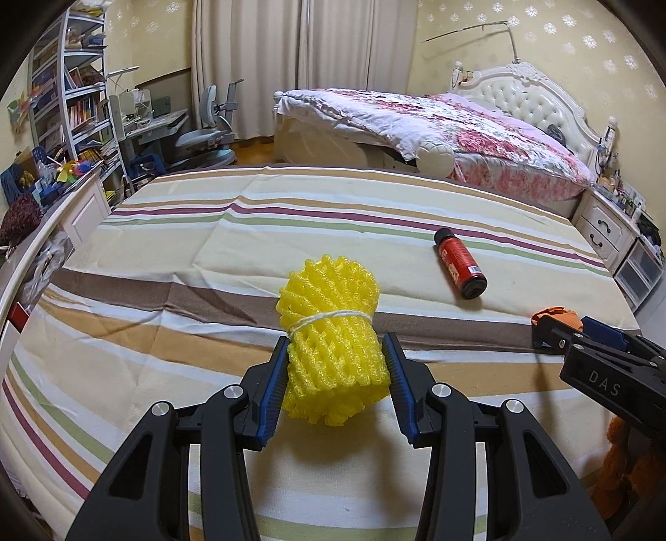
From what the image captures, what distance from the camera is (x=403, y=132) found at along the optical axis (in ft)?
1.812

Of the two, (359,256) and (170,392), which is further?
(359,256)

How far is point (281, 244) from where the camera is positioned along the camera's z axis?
0.213 m

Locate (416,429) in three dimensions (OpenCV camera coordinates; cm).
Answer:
(2.3, 4.3, 6.2)

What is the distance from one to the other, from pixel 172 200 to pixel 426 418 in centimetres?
35.7

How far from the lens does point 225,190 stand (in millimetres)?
289

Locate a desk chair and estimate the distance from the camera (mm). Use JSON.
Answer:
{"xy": [205, 137], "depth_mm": 1584}

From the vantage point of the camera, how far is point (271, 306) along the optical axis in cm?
16.6

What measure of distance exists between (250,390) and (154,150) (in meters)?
2.370

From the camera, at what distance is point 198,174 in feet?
1.105

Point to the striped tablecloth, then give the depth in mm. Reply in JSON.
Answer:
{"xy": [167, 292], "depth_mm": 168}

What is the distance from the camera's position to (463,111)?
1.431 metres

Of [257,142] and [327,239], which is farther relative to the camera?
[257,142]

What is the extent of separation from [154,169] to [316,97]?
4.009ft

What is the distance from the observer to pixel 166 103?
1628 mm

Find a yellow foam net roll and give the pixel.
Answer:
(334, 329)

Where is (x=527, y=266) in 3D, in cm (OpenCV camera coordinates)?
(19.7, -1.4, 21.0)

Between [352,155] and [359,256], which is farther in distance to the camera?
[352,155]

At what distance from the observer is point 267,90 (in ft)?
6.488

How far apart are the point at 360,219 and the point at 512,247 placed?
0.562 feet
